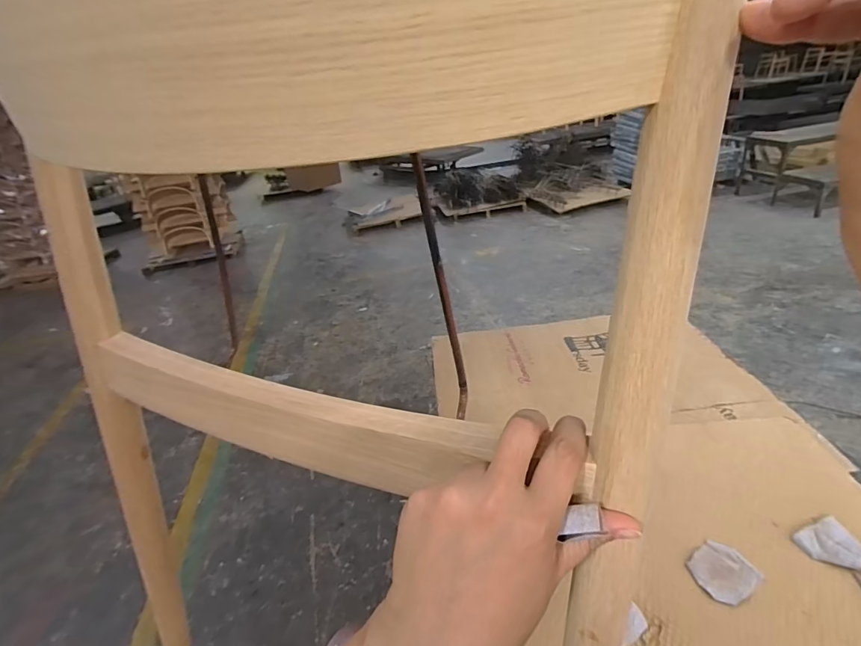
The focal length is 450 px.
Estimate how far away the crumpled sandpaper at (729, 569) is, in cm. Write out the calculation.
Edges: (696, 548), (749, 598)
Physical size ≈ 15.2 cm
Size in the image = √((749 − 696)² + (598 − 548)²) = 73 px
Distance from the camera = focal length × physical size / size in the image = 450 × 15.2 / 73 = 93.7 cm
